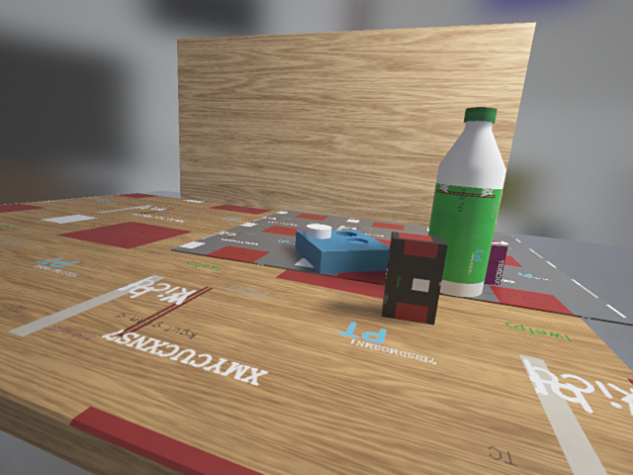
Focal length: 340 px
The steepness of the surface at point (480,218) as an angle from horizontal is 90°.
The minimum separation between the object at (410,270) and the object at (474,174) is 0.05 m.
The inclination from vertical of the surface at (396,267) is 0°.
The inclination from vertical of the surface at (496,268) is 0°.
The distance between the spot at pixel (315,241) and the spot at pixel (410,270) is 0.17 m.
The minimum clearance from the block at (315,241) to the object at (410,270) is 0.09 m.
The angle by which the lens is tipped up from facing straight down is 77°.
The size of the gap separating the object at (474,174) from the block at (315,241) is 0.04 m.
